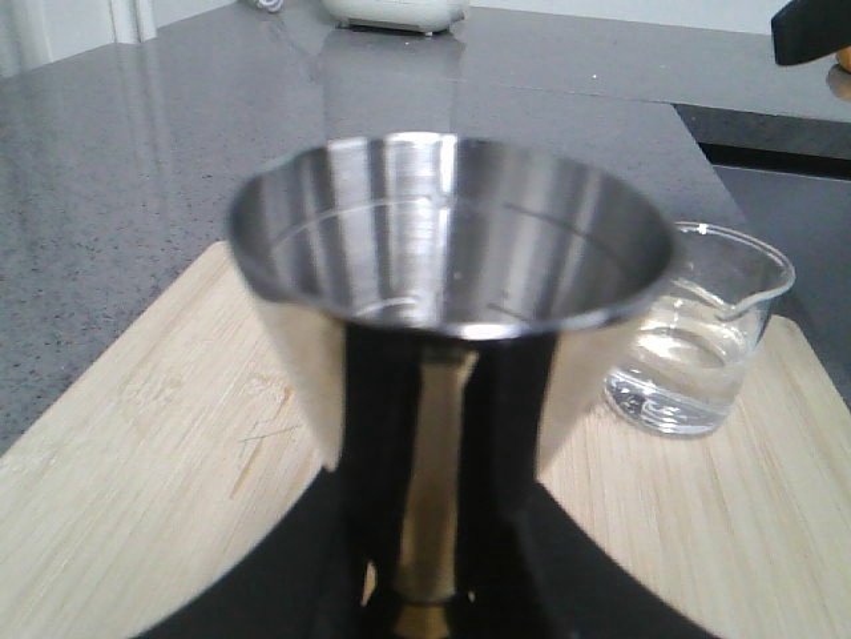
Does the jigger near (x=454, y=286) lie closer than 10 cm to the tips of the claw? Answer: yep
